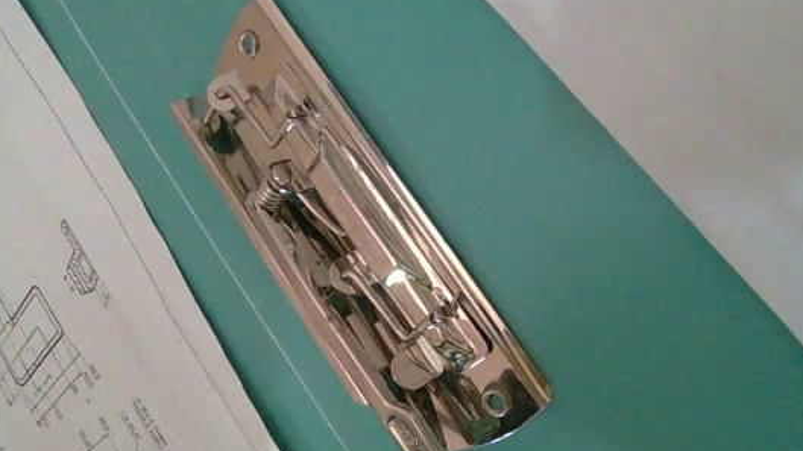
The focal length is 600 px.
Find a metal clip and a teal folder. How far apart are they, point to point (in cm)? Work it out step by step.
Metal clip: pixel (409, 331), depth ≈ 11.7 cm
Teal folder: pixel (692, 422), depth ≈ 9.3 cm
Difference in the image plane ≈ 4.6 cm
Depth difference = 11.7 - 9.3 = 2.4 cm
Distance = √(difference in the image plane² + depth difference²) = √(4.6² + 2.4²) = 5.2 cm
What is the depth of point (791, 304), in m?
0.081
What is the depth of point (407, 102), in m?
0.107
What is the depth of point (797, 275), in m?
0.080
